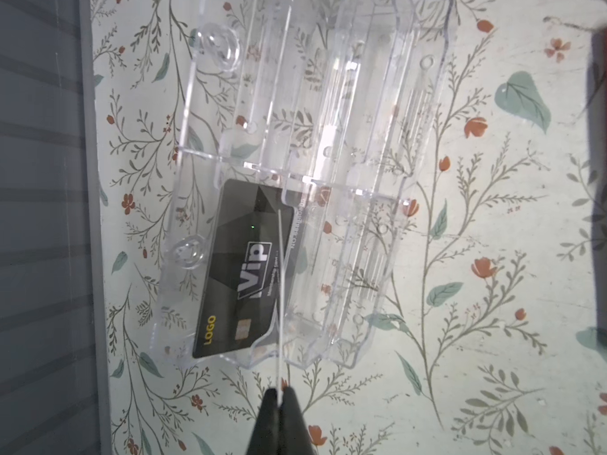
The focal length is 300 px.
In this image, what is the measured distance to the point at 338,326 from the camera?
21.9cm

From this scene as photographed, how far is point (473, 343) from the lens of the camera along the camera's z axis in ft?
0.631

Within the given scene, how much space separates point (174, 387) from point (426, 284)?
0.790 ft

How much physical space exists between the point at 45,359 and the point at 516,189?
430mm

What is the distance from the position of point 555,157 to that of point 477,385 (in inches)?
5.17

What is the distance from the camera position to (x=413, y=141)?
0.641ft

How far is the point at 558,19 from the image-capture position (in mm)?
169

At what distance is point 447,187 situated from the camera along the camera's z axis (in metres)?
0.191

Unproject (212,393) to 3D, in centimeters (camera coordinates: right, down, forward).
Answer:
(-8.1, 13.8, 26.2)

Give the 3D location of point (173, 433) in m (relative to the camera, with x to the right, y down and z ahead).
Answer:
(-0.125, 0.185, 0.281)

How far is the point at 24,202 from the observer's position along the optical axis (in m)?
0.274

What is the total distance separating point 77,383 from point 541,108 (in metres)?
0.469

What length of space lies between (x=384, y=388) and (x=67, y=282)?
0.332 metres

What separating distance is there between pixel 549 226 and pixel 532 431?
0.112 metres

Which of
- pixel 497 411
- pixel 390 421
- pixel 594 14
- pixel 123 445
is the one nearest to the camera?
pixel 594 14

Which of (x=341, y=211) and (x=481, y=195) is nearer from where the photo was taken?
(x=481, y=195)

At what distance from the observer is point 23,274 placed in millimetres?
274

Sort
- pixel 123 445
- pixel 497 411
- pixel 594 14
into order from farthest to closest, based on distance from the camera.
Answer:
pixel 123 445 → pixel 497 411 → pixel 594 14

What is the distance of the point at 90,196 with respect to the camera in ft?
1.009

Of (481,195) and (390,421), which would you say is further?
(390,421)

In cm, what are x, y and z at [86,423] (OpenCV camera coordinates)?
(-25.3, 21.4, 33.2)

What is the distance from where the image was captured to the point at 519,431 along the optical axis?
18.7cm

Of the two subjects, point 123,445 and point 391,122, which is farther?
point 123,445
